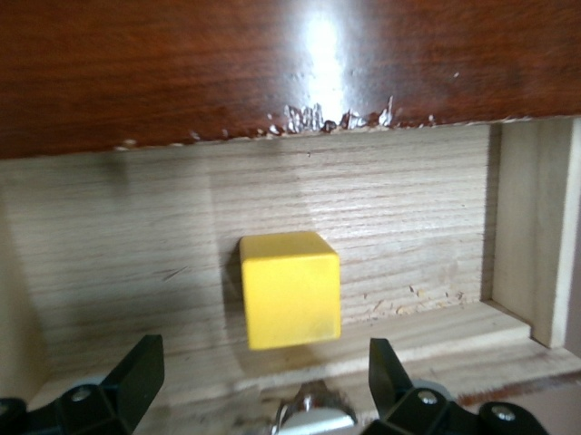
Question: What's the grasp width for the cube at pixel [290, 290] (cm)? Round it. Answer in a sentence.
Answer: The width of the cube at pixel [290, 290] is 5 centimetres.

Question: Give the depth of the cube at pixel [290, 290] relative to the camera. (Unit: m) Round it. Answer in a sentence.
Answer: Measured from the camera, the cube at pixel [290, 290] is 0.17 metres away.

